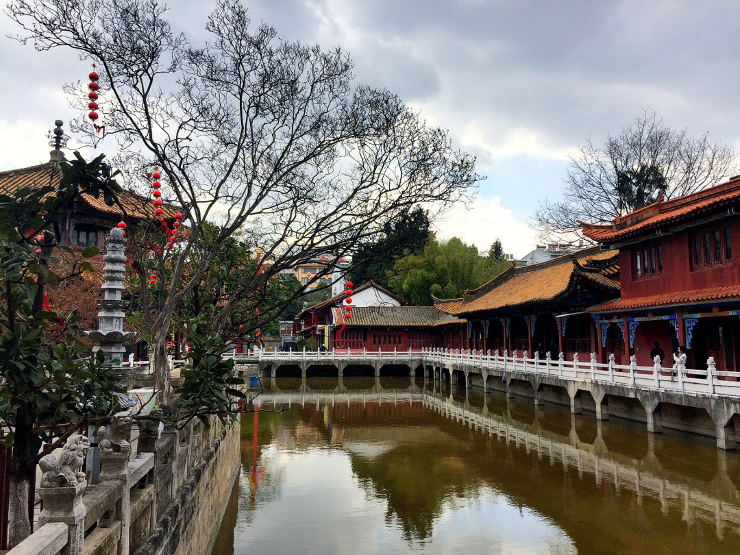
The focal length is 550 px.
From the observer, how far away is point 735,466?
398 inches

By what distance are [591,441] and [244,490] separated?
808cm

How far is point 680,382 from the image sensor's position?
39.9ft

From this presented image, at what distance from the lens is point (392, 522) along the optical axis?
8227 mm

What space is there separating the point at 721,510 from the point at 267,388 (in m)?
22.0

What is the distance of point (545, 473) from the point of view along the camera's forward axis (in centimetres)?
1067

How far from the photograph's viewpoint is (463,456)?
1235 cm

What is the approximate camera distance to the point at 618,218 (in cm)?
1741

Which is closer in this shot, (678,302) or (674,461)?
(674,461)

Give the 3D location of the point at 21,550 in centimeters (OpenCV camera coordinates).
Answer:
(-162, 127, 259)

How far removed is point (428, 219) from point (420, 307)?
30.3m

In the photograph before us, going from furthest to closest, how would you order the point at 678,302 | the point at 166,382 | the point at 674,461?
the point at 678,302 → the point at 674,461 → the point at 166,382

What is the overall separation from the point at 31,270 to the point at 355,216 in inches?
199

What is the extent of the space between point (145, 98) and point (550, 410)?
15.4 m

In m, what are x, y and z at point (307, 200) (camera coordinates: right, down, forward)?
(-0.91, -1.14, 8.19)

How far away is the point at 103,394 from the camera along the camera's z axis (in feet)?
13.7

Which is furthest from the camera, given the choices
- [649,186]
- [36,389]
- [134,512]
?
[649,186]

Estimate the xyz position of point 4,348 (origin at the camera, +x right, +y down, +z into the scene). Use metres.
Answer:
(-2.20, 0.43, 3.34)

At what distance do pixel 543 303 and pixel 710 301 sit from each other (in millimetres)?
8215

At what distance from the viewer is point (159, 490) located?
203 inches

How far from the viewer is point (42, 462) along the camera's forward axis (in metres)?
3.03

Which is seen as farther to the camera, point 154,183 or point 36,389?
point 154,183
